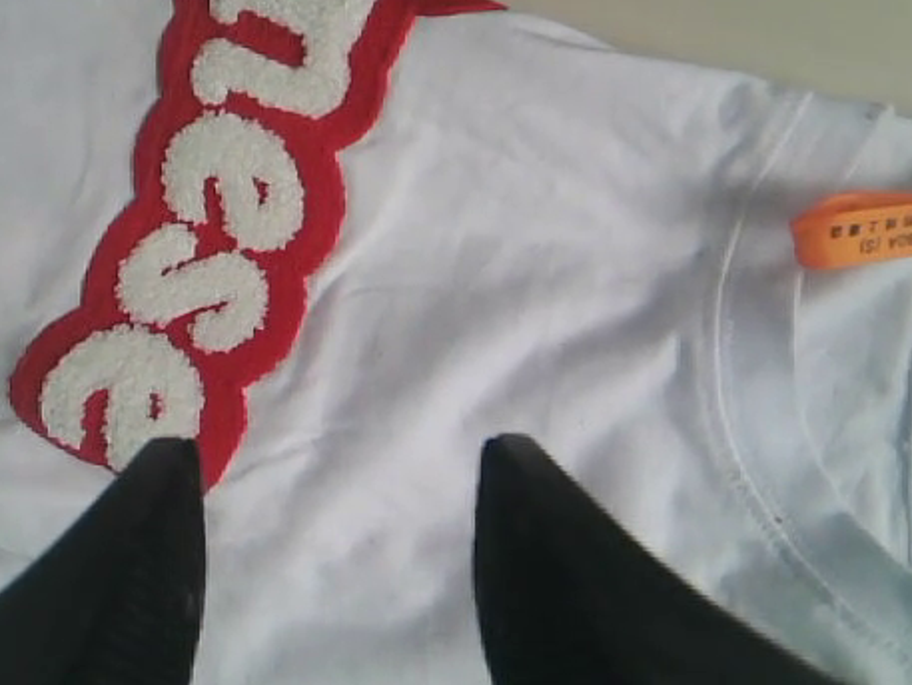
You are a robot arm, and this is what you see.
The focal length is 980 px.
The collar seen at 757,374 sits 0.167 m from the gripper's fingertips.
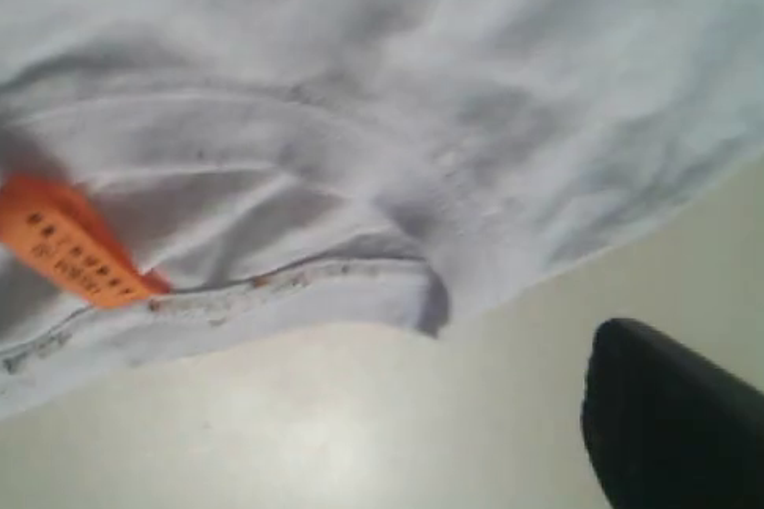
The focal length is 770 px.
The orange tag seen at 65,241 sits 0.069 m from the gripper's fingertips.
